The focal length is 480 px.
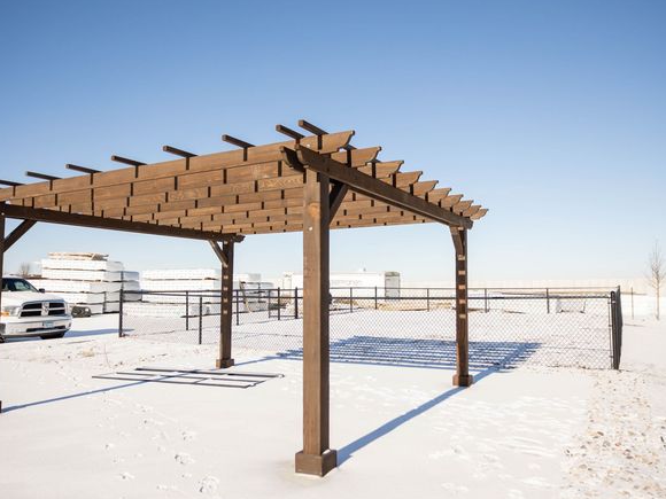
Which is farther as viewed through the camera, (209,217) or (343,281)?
(343,281)

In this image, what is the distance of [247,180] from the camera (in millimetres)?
5328

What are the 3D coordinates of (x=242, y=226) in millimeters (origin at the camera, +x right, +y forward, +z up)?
(-1841, 9876, 470)

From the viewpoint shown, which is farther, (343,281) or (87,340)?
(343,281)

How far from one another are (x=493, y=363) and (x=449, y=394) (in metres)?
3.43

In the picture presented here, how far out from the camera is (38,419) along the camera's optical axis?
6.09 meters

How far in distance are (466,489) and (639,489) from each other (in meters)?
1.38

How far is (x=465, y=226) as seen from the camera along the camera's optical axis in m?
8.57

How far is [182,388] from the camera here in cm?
794

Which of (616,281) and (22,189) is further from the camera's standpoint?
(616,281)

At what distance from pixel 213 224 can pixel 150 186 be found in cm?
345

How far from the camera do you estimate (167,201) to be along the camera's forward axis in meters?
6.82

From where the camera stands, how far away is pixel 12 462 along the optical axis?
454 centimetres

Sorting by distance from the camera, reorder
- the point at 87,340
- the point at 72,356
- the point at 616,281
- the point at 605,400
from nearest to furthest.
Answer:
the point at 605,400 → the point at 72,356 → the point at 87,340 → the point at 616,281

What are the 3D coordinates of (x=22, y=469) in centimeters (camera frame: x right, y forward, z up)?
(-282, 437, -200)

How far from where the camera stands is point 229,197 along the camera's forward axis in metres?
6.67

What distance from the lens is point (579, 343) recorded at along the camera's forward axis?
1372 centimetres

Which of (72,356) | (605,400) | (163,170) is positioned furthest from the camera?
(72,356)

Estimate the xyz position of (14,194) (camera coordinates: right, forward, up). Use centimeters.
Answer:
(-432, 656, 75)

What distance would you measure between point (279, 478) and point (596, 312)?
27.9 m

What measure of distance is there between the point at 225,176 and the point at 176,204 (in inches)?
80.7

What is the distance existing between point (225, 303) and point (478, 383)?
5337mm

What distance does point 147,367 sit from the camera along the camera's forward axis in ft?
32.4
